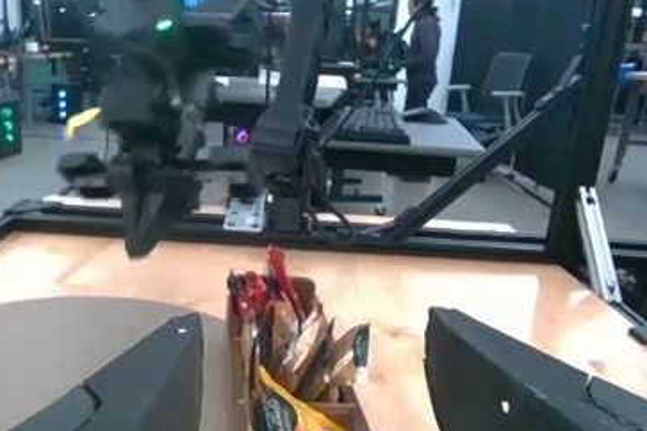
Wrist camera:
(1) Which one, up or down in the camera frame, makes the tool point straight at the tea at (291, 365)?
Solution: down
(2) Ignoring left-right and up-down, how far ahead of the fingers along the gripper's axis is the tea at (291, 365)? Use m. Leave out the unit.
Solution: 0.190
